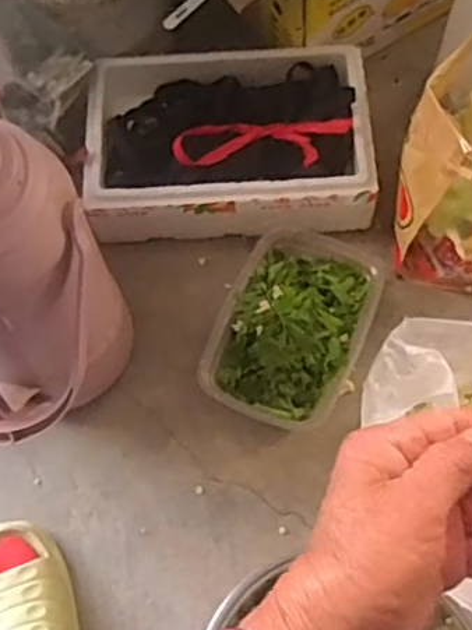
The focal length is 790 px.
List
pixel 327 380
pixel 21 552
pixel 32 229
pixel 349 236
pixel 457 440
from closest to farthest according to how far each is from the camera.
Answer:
pixel 457 440
pixel 32 229
pixel 21 552
pixel 327 380
pixel 349 236

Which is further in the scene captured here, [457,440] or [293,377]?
[293,377]

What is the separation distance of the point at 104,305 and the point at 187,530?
24.0 cm

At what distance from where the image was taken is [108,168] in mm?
860

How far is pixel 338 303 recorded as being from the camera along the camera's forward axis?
81.1cm

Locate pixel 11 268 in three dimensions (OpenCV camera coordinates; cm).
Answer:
(-15.9, -3.3, 55.5)

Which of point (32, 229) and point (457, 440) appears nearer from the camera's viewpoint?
point (457, 440)

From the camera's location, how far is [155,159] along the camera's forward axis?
88.2cm

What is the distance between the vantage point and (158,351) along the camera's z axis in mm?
855

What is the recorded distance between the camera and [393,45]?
3.186 feet

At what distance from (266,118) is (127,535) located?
0.475m

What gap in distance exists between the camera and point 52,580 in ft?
2.297

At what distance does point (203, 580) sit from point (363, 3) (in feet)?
2.126

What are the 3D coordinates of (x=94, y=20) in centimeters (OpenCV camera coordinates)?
(-15.6, -32.5, 86.9)

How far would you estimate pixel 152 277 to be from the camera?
88.6 cm

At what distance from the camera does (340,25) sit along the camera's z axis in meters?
0.903

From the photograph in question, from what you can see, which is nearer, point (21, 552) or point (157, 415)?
point (21, 552)

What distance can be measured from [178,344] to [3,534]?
0.263 metres

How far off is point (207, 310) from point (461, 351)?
28.0 centimetres

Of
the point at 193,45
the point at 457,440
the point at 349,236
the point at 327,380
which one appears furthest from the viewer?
the point at 193,45

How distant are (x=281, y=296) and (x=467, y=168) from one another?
0.730 feet

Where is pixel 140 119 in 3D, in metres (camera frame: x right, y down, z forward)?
(-0.109, -0.222, 0.893)

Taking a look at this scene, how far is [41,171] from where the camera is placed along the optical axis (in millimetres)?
557
